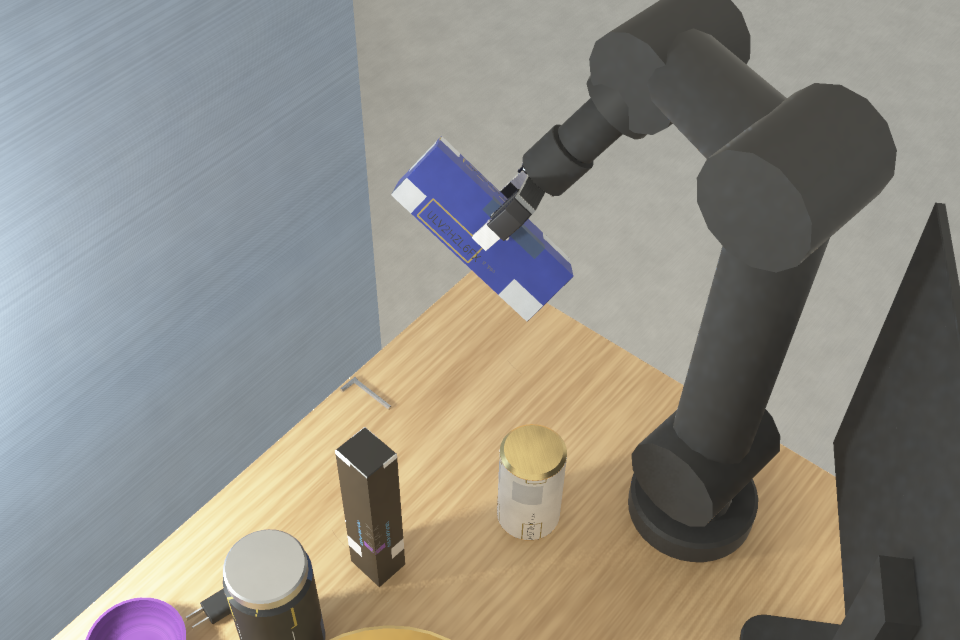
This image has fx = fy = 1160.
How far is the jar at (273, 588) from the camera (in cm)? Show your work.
True size ≈ 7.7 cm
Endpoints: (226, 598), (314, 580)
Size in the image = √((314 - 226)² + (598 - 580)²) = 90 px
Depth = focal length × true size / size in the image = 1160 × 7.7 / 90 = 99.2 cm
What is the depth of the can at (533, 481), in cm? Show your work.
True size ≈ 6.3 cm
Endpoints: (498, 478), (562, 485)
Size in the image = √((562 - 498)² + (485 - 478)²) = 64 px
Depth = focal length × true size / size in the image = 1160 × 6.3 / 64 = 114.2 cm
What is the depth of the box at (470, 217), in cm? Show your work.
True size ≈ 19.3 cm
Endpoints: (415, 164), (552, 295)
Size in the image = √((552 - 415)² + (295 - 164)²) = 190 px
Depth = focal length × true size / size in the image = 1160 × 19.3 / 190 = 117.8 cm
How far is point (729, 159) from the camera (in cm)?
82.3
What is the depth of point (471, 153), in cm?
258.6
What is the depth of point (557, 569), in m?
1.18
